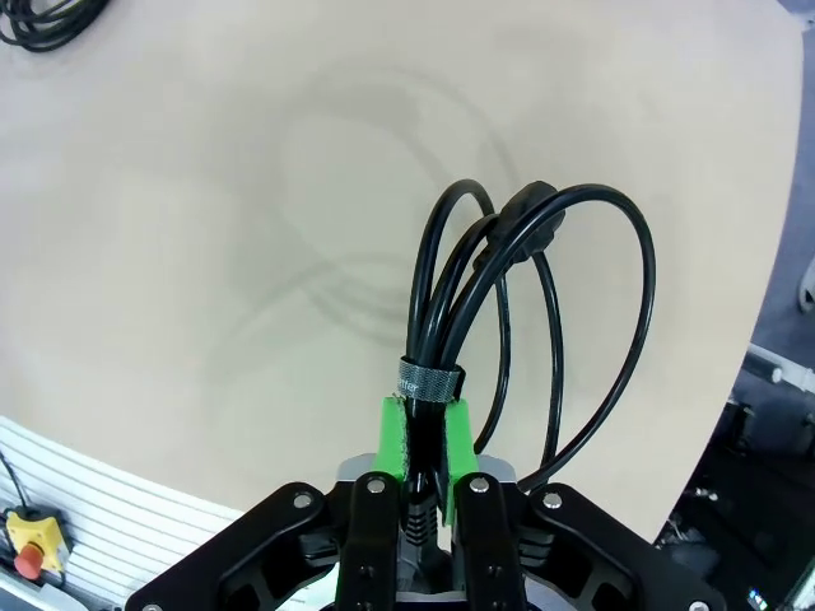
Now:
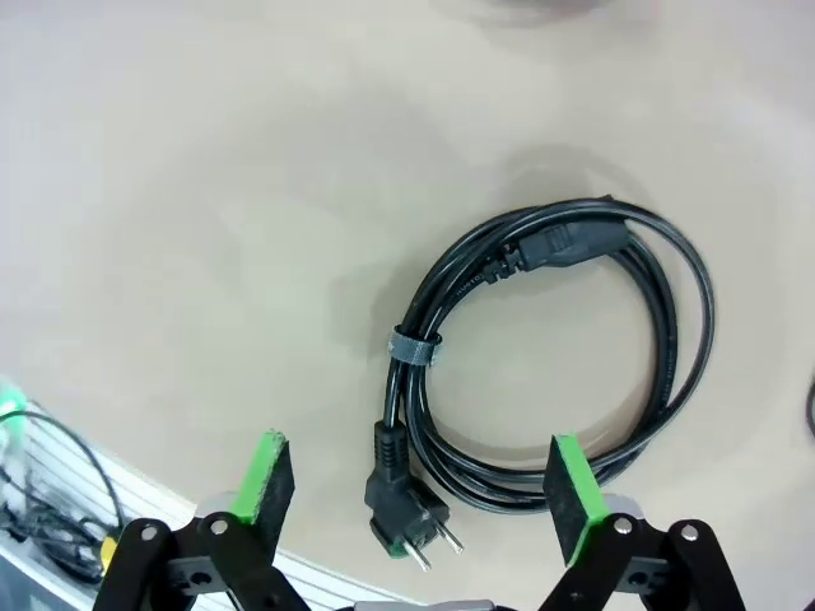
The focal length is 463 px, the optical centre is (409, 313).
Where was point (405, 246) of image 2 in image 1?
[28, 204]
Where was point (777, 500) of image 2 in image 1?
hidden
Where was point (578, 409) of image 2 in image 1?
[136, 274]
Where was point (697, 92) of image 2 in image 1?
[156, 39]
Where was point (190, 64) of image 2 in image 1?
out of view
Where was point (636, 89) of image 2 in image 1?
[115, 63]
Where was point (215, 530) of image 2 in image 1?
on the gripper
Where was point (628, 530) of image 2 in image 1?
on the gripper
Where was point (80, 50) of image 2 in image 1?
out of view
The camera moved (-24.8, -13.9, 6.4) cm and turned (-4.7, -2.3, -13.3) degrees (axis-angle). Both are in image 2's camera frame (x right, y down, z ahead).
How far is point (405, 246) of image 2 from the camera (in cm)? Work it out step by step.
Match in image 1: (28, 204)
Lens distortion: too large to triangulate
Estimated depth ≈ 19.3 cm
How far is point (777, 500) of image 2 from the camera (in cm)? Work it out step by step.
Match in image 1: hidden, so can't triangulate
Estimated depth ≈ 24.9 cm
